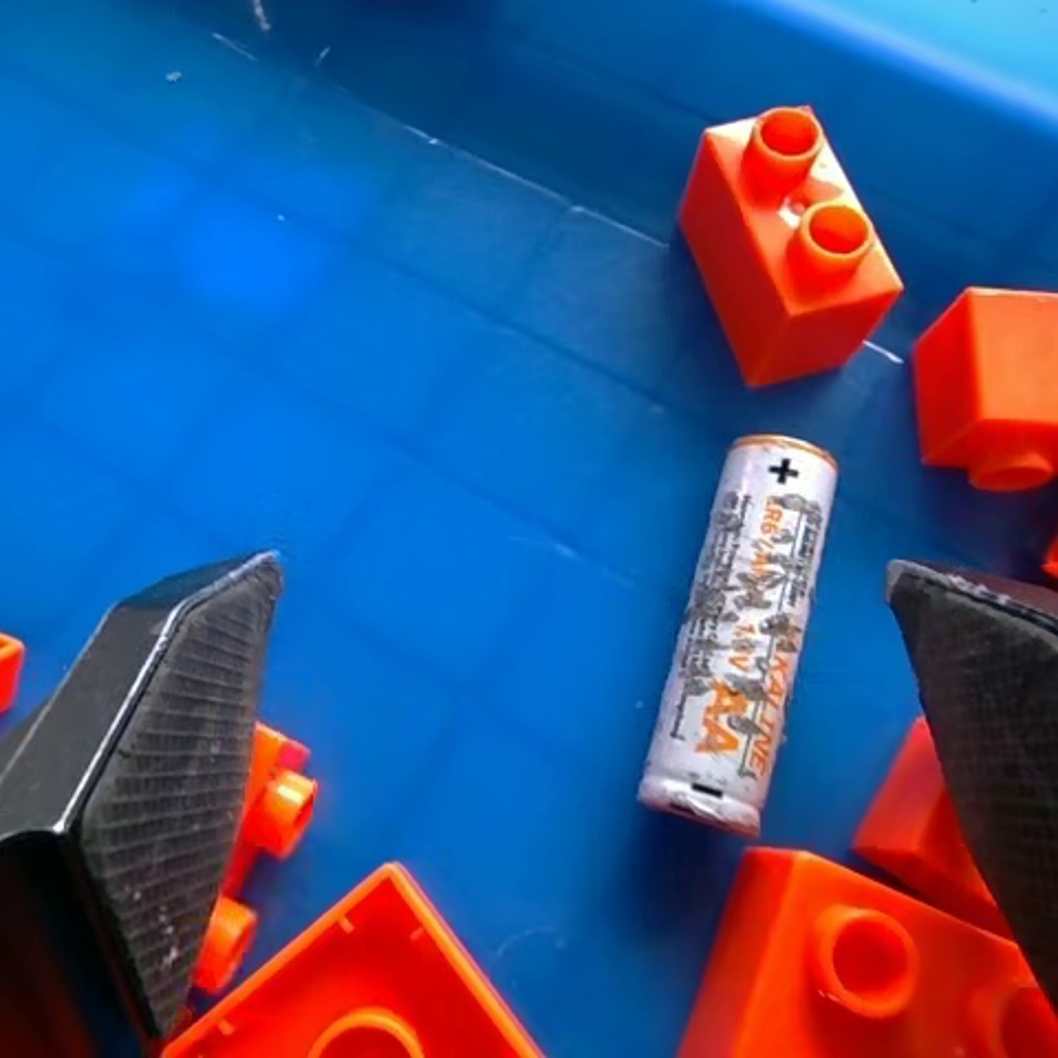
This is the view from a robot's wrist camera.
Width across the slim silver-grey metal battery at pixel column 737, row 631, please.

Best guess: 0.015 m.

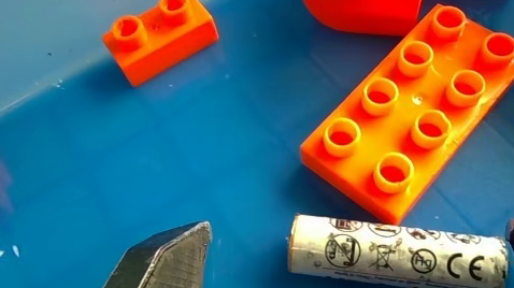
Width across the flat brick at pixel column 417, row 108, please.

Best guess: 0.031 m.

